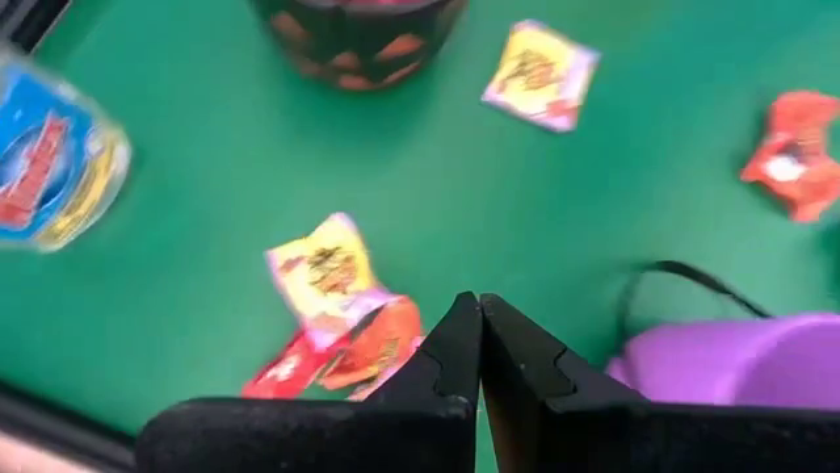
[request] If I tell someone standing where the camera is to look right of the red packet at pixel x=792, y=164 to find the yellow crinkly foil candy packet at pixel x=334, y=293, is that correct advice?
[reply] no
[request] In the picture, if the yellow Sour Patch packet at pixel x=538, y=87 slid a little to the left, would the sideways gap between the yellow Sour Patch packet at pixel x=538, y=87 and the yellow crinkly foil candy packet at pixel x=334, y=293 widen?
[reply] no
[request] Reading the picture downward from its upper edge, which comes last, the red packet at pixel x=792, y=164 or the yellow crinkly foil candy packet at pixel x=334, y=293?
[reply] the yellow crinkly foil candy packet
[request] To move the red packet at pixel x=792, y=164 to the centre of the picture, should it be slid left or right?
[reply] left
